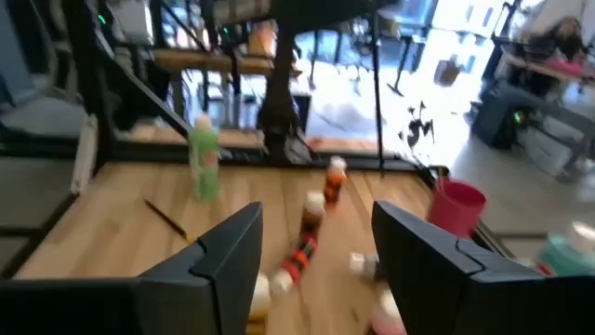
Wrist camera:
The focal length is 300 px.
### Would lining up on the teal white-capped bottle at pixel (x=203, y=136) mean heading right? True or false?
False

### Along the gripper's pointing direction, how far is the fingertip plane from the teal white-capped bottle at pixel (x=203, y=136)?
39.7 centimeters

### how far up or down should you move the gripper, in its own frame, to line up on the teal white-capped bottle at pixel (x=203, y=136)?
7.9 centimeters down

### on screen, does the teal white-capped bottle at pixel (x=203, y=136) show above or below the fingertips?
Above

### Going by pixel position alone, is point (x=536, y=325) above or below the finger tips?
Below

